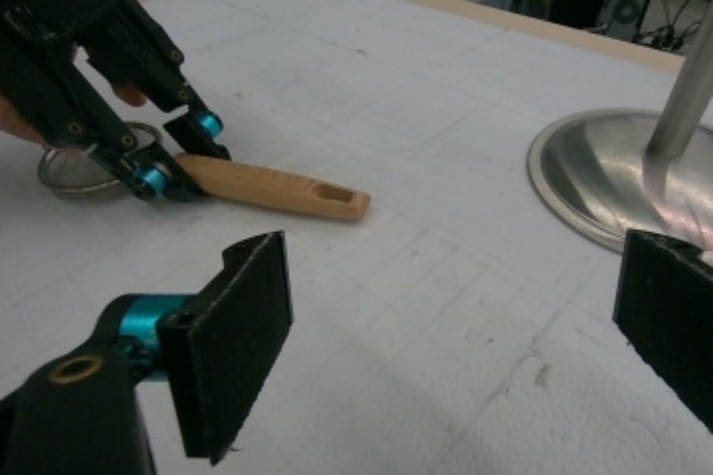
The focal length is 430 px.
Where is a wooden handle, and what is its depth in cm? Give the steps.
Location: (248, 183)
Edges: (186, 171), (367, 207)
Size in pixels = sqrt((367 - 186)^2 + (207 - 171)^2) = 185 px
Physical size ≈ 10.5 cm
Depth = focal length * physical size / size in pixels = 430 * 10.5 / 185 = 24.4 cm
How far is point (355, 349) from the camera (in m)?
0.18
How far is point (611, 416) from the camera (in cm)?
15.8
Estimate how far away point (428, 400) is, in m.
0.16
